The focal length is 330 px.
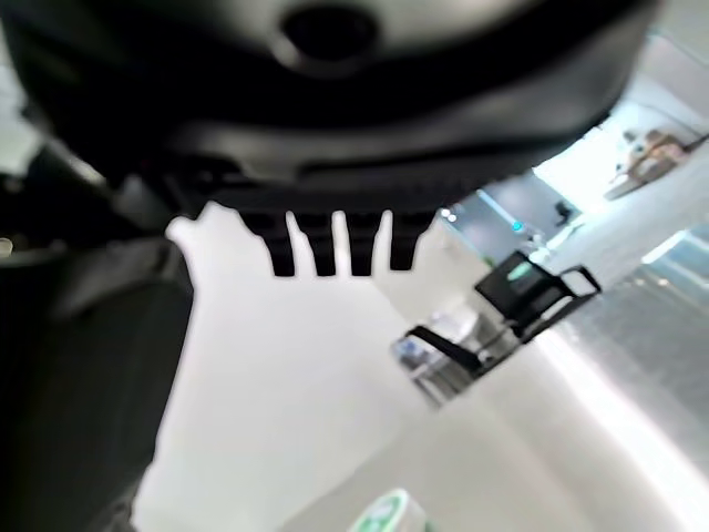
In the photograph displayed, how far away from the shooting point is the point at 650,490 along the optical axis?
19.8cm

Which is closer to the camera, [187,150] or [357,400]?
[187,150]

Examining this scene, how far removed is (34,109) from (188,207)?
0.027 metres

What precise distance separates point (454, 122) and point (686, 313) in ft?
1.269

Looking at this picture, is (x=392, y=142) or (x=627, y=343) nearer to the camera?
(x=392, y=142)

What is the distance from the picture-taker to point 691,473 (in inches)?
7.38

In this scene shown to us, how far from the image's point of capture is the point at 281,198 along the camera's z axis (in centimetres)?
7.0

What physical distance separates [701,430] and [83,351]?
1.026ft

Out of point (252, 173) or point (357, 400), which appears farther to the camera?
point (357, 400)

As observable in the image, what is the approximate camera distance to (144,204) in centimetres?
6.1

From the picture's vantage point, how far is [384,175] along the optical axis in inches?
2.38

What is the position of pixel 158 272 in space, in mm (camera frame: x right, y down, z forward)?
(-39, -1, 66)

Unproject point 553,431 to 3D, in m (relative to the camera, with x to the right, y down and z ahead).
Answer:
(0.180, 0.139, 0.302)

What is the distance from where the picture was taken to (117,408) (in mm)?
66

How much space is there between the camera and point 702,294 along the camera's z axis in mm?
308

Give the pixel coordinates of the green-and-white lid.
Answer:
[387, 517]

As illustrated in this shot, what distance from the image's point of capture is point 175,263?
0.233ft

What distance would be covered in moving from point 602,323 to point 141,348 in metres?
0.459
